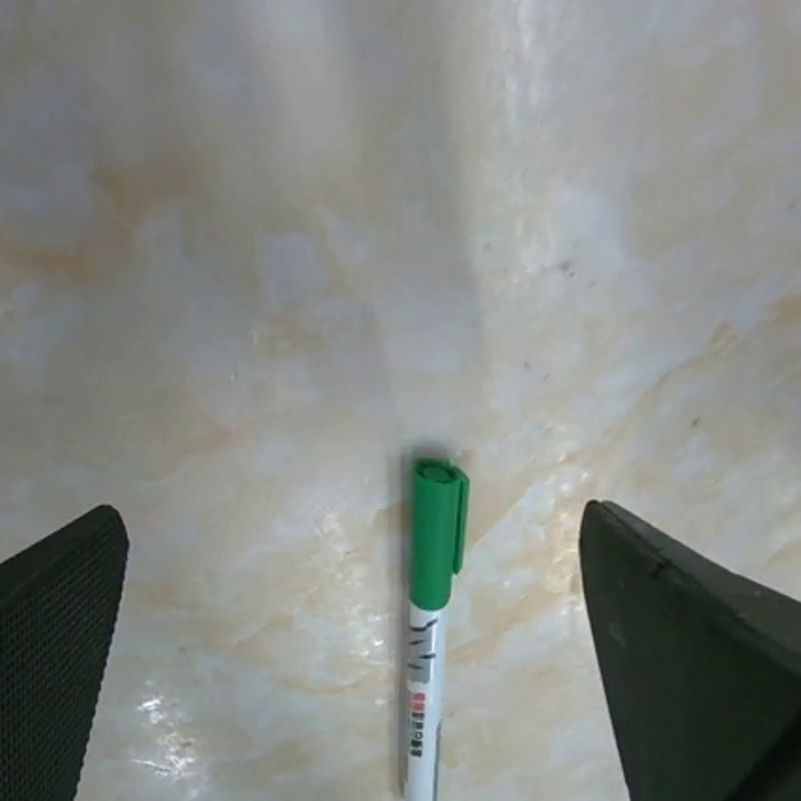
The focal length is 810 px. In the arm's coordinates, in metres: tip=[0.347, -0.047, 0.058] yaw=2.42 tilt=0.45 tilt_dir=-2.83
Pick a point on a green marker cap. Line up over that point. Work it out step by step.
Green marker cap: at (436, 476)
Going straight down, the gripper lands at: (313, 427)
Error right in the image ~ 0.029 m
Error up in the image ~ -0.015 m
Image right, in the arm's axes = (cos(yaw), sin(yaw)) = (cos(2.42), sin(2.42)) = (-0.751, 0.661)
Image up, in the arm's axes = (-sin(yaw), cos(yaw)) = (-0.661, -0.751)
Move = error right * image right + error up * image up = 0.029 * (-0.751, 0.661) + (-0.015) * (-0.661, -0.751) = (-0.012, 0.030) m
New position = tip + move = (0.347, -0.047) + (-0.012, 0.030) = (0.335, -0.017) m
Length of the move = sqrt((-0.012)**2 + 0.030**2) = 0.032 m
Lined up already (within 0.02 m)? 0.032 >= 0.02, so no
